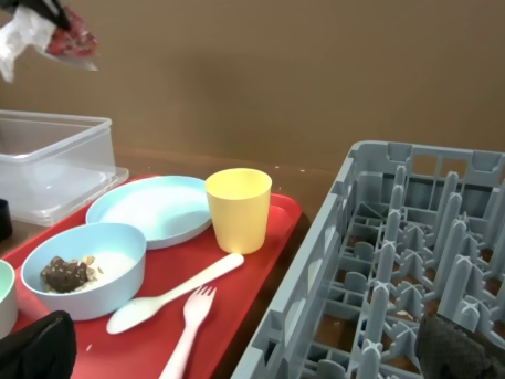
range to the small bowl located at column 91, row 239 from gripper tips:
35.1 centimeters
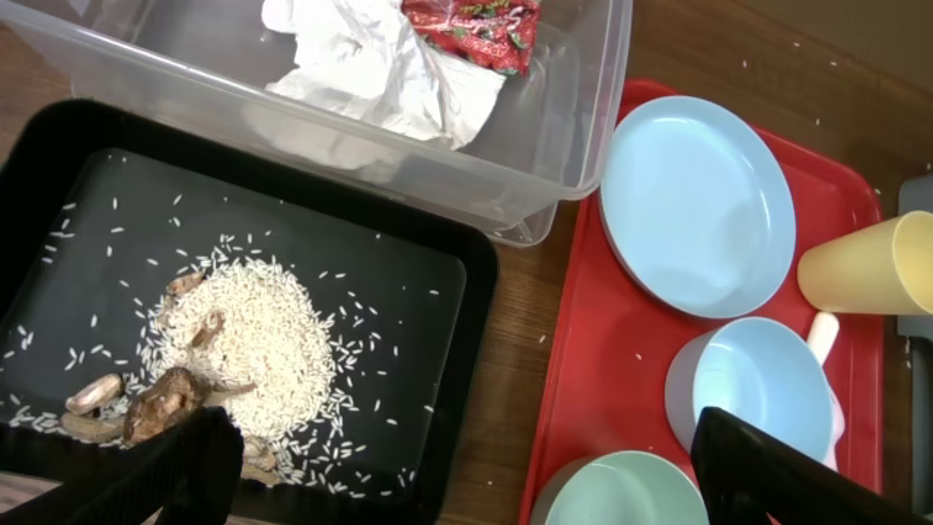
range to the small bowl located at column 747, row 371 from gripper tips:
35.4 centimeters
